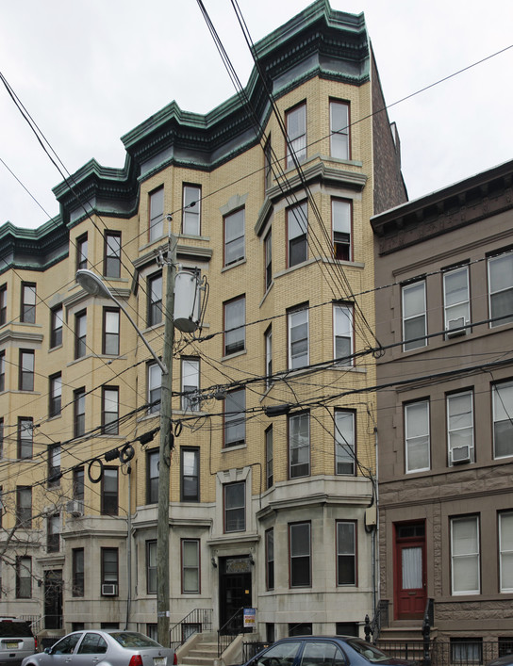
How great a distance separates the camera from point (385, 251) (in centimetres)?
2455

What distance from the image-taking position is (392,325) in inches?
935

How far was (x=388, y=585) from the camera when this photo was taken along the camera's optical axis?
72.8 ft

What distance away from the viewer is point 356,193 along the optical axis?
996 inches

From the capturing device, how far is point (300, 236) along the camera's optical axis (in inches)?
998

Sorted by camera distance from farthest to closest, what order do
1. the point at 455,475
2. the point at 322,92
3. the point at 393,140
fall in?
1. the point at 393,140
2. the point at 322,92
3. the point at 455,475

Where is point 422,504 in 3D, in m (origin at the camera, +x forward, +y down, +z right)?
(21.95, 4.50, 4.36)

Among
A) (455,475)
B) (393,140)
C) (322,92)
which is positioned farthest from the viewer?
(393,140)

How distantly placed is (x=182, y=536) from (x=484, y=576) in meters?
11.1

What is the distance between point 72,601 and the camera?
3047cm

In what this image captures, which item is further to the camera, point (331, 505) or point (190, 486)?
point (190, 486)

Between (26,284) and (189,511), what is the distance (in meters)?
13.2

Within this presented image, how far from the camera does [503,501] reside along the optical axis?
2037 centimetres

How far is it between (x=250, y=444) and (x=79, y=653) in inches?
432

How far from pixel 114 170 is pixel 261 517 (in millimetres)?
15873

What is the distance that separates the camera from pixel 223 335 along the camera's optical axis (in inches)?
1157

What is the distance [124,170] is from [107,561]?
15.1m

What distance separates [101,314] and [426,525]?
16.5 meters

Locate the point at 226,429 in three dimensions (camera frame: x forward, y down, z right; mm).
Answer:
(28428, 3242, -1000)

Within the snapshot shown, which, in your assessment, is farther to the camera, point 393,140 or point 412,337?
point 393,140

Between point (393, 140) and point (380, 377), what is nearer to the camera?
point (380, 377)

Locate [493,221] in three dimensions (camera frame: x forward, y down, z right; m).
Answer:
(22.07, -2.92, 6.23)

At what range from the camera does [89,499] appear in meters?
31.3
